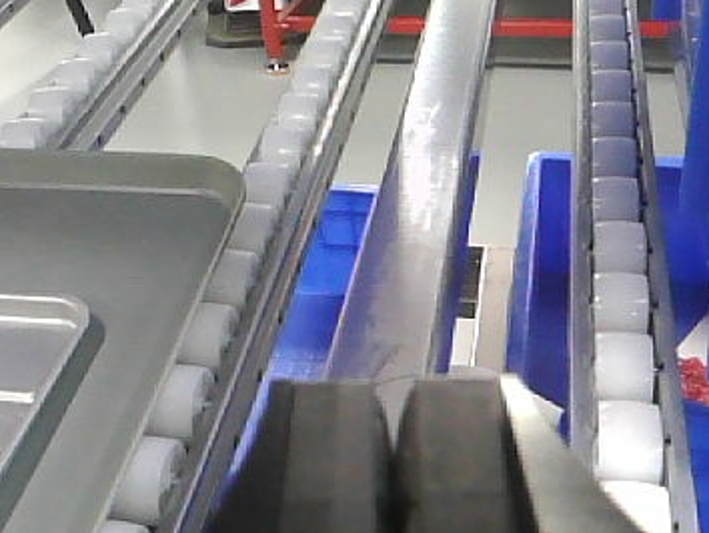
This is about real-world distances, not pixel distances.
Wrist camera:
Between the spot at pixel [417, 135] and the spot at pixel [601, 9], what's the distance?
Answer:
21.4 cm
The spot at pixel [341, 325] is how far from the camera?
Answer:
42.0 cm
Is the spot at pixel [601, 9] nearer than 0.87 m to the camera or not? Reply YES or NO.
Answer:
YES
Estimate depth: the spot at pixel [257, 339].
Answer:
42.4 cm
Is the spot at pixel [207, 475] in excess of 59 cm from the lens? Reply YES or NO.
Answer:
NO
